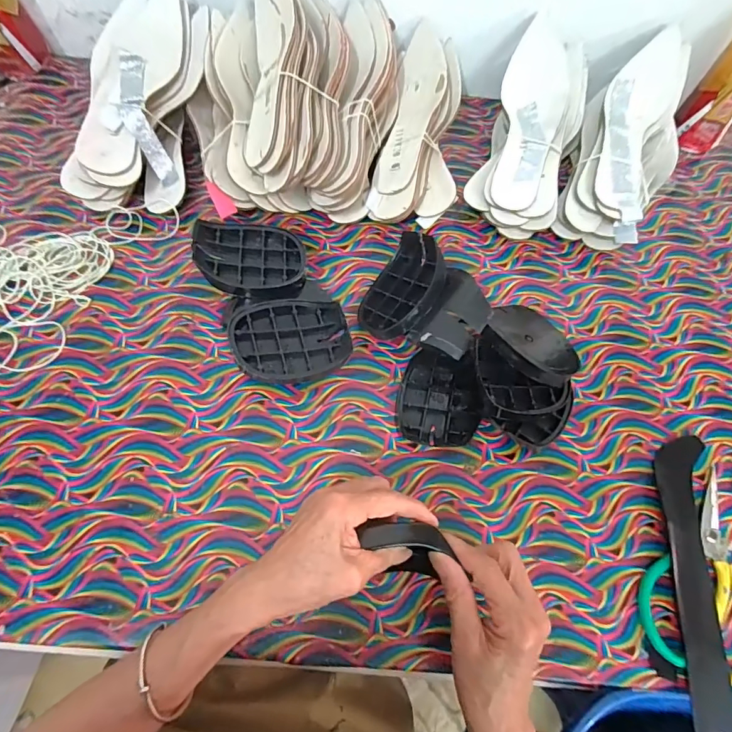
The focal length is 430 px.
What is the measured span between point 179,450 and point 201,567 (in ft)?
0.37

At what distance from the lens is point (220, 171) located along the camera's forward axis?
20.56 inches

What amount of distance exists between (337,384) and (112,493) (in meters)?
0.24

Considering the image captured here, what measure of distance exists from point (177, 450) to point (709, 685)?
51.7 cm

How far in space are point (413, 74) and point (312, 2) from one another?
0.15 m

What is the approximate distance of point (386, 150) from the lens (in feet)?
1.85

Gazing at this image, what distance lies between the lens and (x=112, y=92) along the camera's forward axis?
21.65 inches

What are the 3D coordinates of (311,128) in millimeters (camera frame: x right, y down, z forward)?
(-61, -265, 492)

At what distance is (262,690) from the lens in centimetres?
41.7

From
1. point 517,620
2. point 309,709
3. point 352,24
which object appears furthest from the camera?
point 352,24

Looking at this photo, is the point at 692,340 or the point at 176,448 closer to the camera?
the point at 176,448

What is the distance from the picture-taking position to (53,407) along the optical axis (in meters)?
0.44

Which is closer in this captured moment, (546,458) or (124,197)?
(546,458)

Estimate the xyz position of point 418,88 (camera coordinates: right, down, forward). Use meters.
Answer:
(0.071, -0.370, 0.590)

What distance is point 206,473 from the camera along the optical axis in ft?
1.37

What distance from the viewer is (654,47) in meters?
0.58

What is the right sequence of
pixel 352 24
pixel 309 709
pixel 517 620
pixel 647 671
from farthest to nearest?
pixel 352 24, pixel 309 709, pixel 647 671, pixel 517 620

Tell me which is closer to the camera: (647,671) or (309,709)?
(647,671)

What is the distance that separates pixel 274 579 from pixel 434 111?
575 mm

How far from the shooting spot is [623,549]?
0.41 m

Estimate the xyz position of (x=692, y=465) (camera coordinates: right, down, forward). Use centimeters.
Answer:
(34.1, 10.4, 43.9)

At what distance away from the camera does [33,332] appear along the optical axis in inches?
18.90

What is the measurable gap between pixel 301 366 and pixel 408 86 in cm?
42.4
